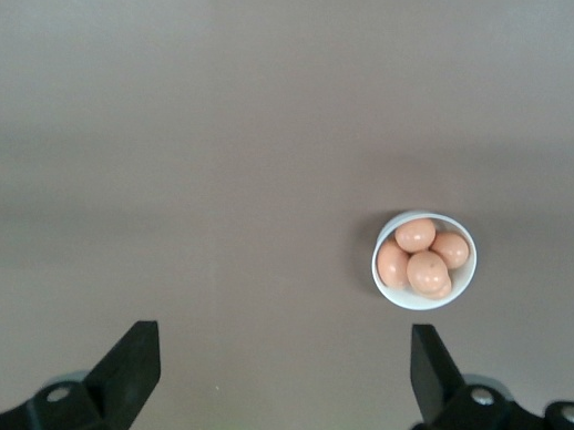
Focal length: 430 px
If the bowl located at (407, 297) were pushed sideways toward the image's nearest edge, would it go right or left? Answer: Right
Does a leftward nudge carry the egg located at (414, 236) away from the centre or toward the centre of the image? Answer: Toward the centre
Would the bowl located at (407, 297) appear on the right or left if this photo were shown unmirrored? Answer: Right
